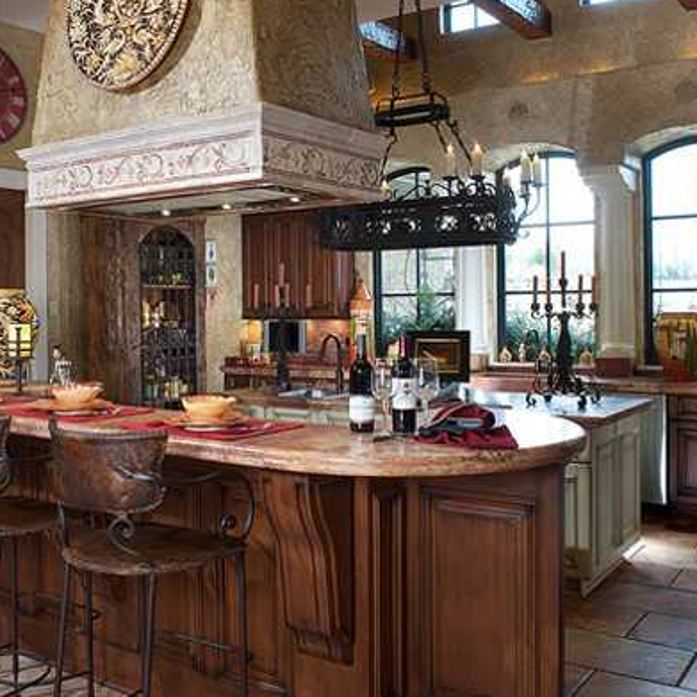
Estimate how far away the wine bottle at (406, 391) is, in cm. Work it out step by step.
Edge pixels: (405, 336), (404, 436)
Physical span ≈ 32.4 cm
Span in the image = √((405 − 404)² + (436 − 336)²) = 100 px
Focal length ≈ 880 px
Distance = focal length × physical span / span in the image = 880 × 32.4 / 100 = 285.1 cm
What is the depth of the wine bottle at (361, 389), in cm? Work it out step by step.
Edge pixels: (361, 332), (361, 433)
Physical span ≈ 32.7 cm
Span in the image = 433 − 332 = 101 px
Distance = focal length × physical span / span in the image = 880 × 32.7 / 101 = 284.9 cm
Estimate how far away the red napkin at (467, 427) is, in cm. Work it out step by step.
Edge pixels: (419, 430), (517, 445)
Physical span ≈ 30.9 cm
Span in the image = √((517 − 419)² + (445 − 430)²) = 99 px
Distance = focal length × physical span / span in the image = 880 × 30.9 / 99 = 274.7 cm
